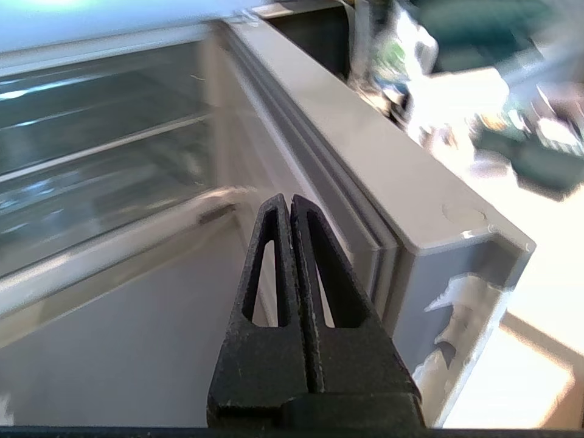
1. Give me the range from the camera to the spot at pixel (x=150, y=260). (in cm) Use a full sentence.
Measured from the camera, the spot at pixel (x=150, y=260) is 72.8 cm away.
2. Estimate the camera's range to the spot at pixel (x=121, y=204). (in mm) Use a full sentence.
The camera sees the spot at pixel (x=121, y=204) at a depth of 703 mm.
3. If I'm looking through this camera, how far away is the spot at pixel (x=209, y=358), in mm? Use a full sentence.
The spot at pixel (x=209, y=358) sits 981 mm from the camera.
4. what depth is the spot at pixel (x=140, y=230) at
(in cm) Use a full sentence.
The estimated depth of the spot at pixel (x=140, y=230) from the camera is 73.8 cm.
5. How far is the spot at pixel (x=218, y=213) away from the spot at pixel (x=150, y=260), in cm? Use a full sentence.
Measured point to point, the spot at pixel (x=218, y=213) and the spot at pixel (x=150, y=260) are 18.9 cm apart.
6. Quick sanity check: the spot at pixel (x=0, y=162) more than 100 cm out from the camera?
No
